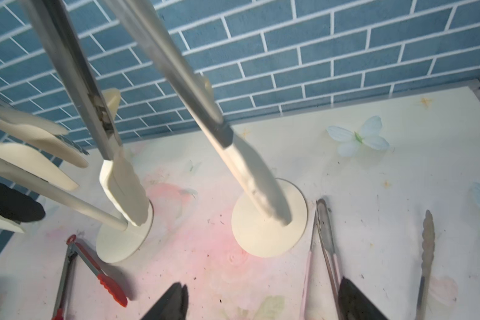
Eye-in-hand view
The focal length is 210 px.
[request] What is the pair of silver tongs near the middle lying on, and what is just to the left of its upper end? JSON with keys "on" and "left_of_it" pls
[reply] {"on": "pale printed tabletop", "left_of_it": "round cream-coloured disc"}
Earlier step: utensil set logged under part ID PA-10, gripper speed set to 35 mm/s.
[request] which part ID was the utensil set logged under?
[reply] The utensil set was logged under PA-10.
[request] I need the approach-axis distance from the fingertips to the point at column 264, row 238. Measure in cm. No need to be exact. Answer in JSON.
[reply] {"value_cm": 21}
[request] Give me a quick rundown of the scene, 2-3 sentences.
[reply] A pale tabletop with a faint floral and butterfly print stands against a blue brick-pattern backdrop. Tongs and other slim utensils lie on it, along with round cream-coloured discs. Long metal and cream-coloured utensils reach in from the top and left, and dark gripper tips show at the bottom edge.
[request] Where's the point at column 264, row 238 relative to the claw, left or right? Answer in JSON.
[reply] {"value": "right"}
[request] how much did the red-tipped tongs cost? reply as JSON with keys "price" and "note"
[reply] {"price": null, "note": "can't tell the price from a photo"}
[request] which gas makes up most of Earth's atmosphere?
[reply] Nitrogen
